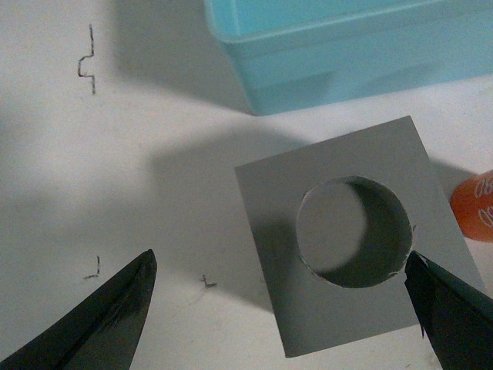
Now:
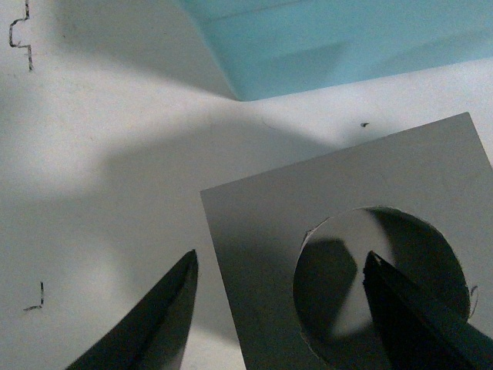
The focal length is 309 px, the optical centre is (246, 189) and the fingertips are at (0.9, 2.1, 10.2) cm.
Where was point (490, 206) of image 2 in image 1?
[425, 174]
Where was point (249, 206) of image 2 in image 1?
[265, 178]
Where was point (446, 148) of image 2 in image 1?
[395, 138]
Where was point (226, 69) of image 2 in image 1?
[249, 93]
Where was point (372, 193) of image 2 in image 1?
[346, 167]
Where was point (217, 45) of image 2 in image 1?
[244, 75]
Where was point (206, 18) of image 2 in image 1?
[239, 57]
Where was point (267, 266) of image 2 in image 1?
[279, 218]
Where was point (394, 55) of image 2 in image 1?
[373, 79]
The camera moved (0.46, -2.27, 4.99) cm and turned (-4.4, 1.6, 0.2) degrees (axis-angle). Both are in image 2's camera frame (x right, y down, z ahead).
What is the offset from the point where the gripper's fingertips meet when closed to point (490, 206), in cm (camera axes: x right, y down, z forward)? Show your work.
In image 1: (425, 174)
Lens distortion: small
Corrected for the turn = (425, 174) rotated by (4.4, -1.6, -0.2) degrees = (415, 150)
Parallax in x = 415 − 490 = -75 px
Pixels from centre = 415 − 246 = 169 px
Depth = (focal length × move right − pixels from centre × move ahead) ÷ parallax = (309 × 0.46 − 169 × 4.99) ÷ (-75) = (142.14 − 843.31) ÷ (-75) = -701.17 ÷ (-75) = 9.3 cm
Right of the camera = (x − centre x) × depth ÷ focal length = (490 − 246) × 9.3 ÷ 309 = 7.3 cm
Down from the camera = (y − centre y) × depth ÷ focal length = (206 − 189) × 9.3 ÷ 309 = 0.5 cm
From the fingertips = (right, down, depth) − fingertips = (7.3, 0.5, 9.3) − (0.9, 2.1, 10.2) = (6.4, -1.6, -0.9) cm
Would closing now pinch that exact spot? no
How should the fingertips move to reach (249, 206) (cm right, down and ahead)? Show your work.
In image 1: (265, 178)
Lens distortion: small
Corrected for the turn = (265, 178) rotated by (4.4, -1.6, -0.2) degrees = (256, 154)
Parallax in y = 154 − 206 = -52 px
Pixels from centre = 154 − 189 = -35 px
Depth = (focal length × move down − pixels from centre × move ahead) ÷ parallax = (309 × (-2.27) − (-35) × 4.99) ÷ (-52) = (-701.43 − (-174.65)) ÷ (-52) = -526.78 ÷ (-52) = 10.1 cm
Right of the camera = (x − centre x) × depth ÷ focal length = (249 − 246) × 10.1 ÷ 309 = 0.1 cm
Down from the camera = (y − centre y) × depth ÷ focal length = (206 − 189) × 10.1 ÷ 309 = 0.6 cm
From the fingertips = (right, down, depth) − fingertips = (0.1, 0.6, 10.1) − (0.9, 2.1, 10.2) = (-0.8, -1.5, -0.1) cm
Would closing now pinch that exact spot? maybe
